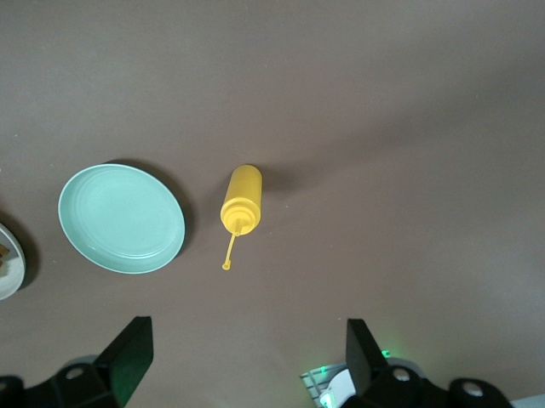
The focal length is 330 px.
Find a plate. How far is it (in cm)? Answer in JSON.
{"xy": [120, 216], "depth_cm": 54.0}
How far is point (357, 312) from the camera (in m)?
0.641
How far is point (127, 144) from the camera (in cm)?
49.6
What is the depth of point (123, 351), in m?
0.121
